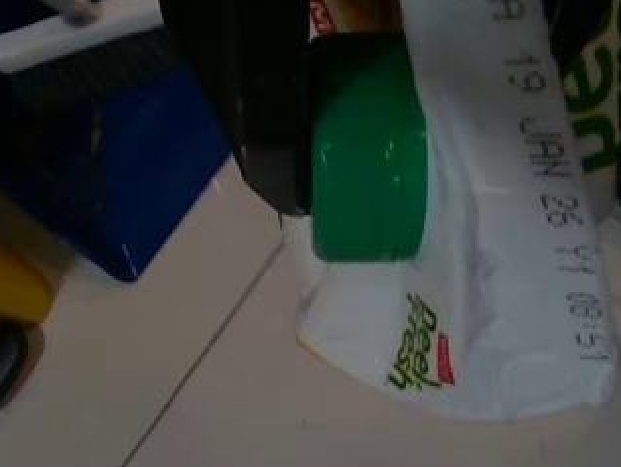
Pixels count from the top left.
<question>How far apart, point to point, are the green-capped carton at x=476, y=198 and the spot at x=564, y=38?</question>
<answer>1.7 cm.</answer>
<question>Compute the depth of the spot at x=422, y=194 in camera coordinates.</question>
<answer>8.3 cm.</answer>
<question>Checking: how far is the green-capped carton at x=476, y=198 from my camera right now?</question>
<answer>7.9 cm.</answer>
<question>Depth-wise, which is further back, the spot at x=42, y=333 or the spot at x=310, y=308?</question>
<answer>The spot at x=42, y=333.</answer>
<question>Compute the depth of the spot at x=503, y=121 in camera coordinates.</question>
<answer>7.5 cm.</answer>
